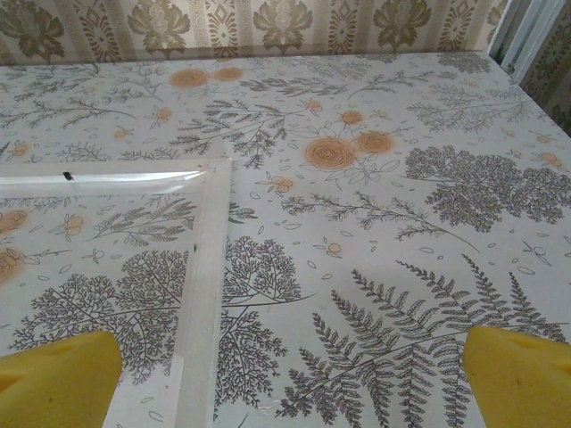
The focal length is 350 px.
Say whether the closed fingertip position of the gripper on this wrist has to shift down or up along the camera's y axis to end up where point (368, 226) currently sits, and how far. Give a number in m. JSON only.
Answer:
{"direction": "up", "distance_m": 0.027}

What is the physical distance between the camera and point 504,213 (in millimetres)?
243

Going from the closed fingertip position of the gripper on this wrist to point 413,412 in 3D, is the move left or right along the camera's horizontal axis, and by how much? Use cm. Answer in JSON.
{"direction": "right", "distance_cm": 5.8}

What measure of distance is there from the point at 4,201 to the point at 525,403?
31.1cm

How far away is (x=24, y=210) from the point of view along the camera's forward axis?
24.1 centimetres

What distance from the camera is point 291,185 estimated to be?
25.9 cm

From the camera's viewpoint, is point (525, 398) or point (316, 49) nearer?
point (525, 398)

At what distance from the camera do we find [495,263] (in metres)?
0.216

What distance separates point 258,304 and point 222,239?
52 millimetres

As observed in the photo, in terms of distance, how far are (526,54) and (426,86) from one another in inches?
7.02

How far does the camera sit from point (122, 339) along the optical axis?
0.603 feet

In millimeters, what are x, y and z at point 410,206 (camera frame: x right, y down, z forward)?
(87, -5, 247)

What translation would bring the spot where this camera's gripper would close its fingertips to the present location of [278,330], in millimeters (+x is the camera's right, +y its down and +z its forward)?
(-6, 27, 94)

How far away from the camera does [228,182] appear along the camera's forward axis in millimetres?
261

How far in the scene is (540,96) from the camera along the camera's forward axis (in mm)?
414

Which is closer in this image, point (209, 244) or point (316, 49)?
point (209, 244)

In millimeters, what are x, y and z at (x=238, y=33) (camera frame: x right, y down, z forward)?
(-58, -213, 409)

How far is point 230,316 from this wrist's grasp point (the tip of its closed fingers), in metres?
0.107

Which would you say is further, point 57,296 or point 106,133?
point 106,133

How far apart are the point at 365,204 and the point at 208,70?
0.236m

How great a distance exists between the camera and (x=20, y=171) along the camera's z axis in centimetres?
26.1

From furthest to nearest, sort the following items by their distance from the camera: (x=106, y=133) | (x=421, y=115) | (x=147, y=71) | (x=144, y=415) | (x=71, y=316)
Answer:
(x=147, y=71)
(x=421, y=115)
(x=106, y=133)
(x=71, y=316)
(x=144, y=415)

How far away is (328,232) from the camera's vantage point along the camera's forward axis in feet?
0.760

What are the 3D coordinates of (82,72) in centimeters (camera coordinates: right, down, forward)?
(-21.9, -15.0, 36.7)

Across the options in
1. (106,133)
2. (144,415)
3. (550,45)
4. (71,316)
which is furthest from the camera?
(550,45)

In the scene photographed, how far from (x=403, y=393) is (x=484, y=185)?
6.73 inches

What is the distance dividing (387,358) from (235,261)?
10.2 centimetres
